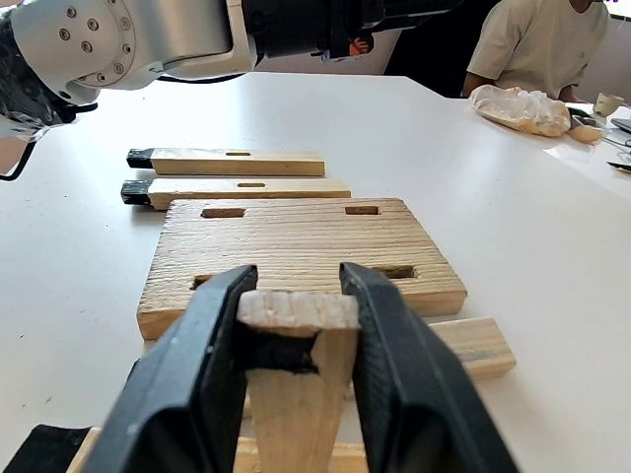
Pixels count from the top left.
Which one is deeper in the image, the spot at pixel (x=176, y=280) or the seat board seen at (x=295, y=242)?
the seat board seen at (x=295, y=242)
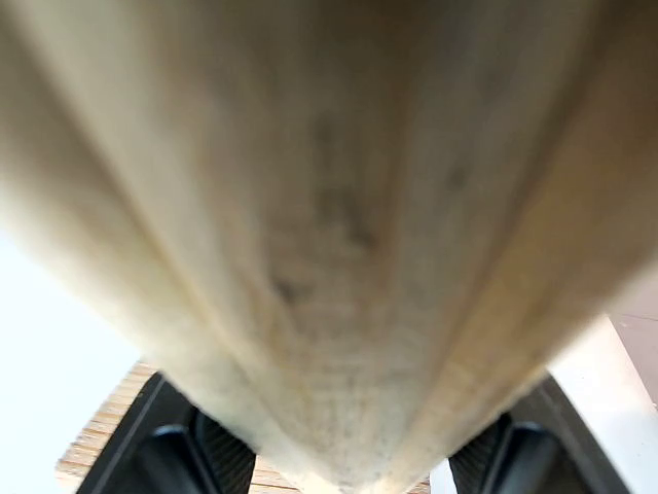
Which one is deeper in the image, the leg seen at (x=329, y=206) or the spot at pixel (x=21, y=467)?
the spot at pixel (x=21, y=467)
